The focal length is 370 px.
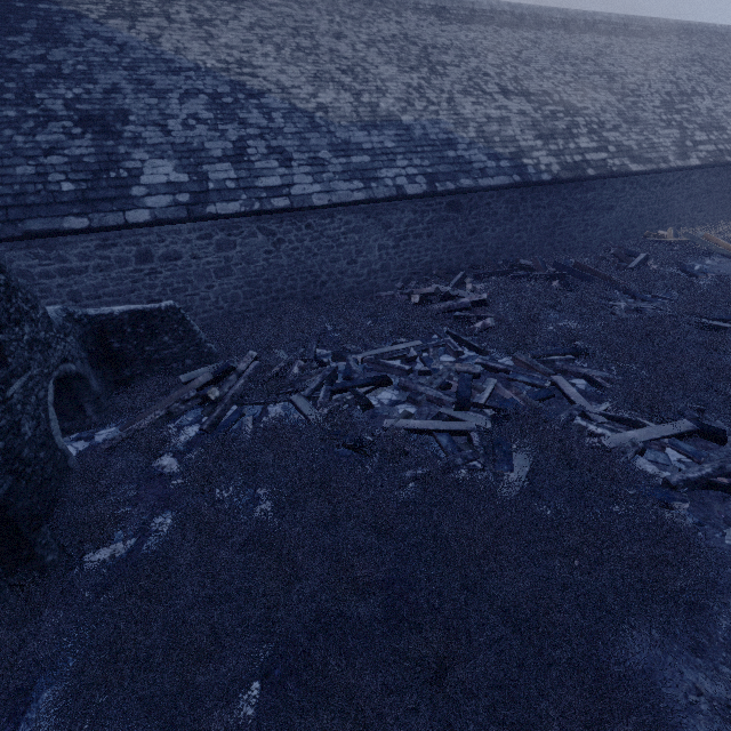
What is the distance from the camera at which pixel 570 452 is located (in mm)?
4609

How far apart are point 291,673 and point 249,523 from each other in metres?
1.45

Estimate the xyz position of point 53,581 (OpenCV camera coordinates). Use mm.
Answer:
(-3046, 2111, 3564)

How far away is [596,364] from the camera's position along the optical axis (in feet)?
22.0

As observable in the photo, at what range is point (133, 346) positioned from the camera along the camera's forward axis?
6590 mm

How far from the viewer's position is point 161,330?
669 centimetres

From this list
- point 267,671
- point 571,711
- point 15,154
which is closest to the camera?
point 571,711

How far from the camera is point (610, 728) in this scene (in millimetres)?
2475

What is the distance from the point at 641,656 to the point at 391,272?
31.4ft

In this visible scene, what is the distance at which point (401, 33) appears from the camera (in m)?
12.6

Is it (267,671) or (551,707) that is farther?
(267,671)

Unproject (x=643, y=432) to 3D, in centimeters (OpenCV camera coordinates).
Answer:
(385, 92, 505)

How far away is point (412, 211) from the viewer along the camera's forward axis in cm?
1039

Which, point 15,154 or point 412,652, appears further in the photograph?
point 15,154

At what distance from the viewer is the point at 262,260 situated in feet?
30.5

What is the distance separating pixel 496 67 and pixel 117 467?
1688 centimetres

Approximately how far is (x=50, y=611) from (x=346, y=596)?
271 centimetres

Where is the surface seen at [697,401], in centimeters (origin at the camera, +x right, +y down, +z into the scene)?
(511, 55, 562)

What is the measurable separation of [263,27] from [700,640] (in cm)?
1573

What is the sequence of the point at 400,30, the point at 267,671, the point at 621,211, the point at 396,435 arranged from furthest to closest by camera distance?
the point at 621,211, the point at 400,30, the point at 396,435, the point at 267,671

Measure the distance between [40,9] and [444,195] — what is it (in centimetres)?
1114

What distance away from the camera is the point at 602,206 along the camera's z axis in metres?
13.3
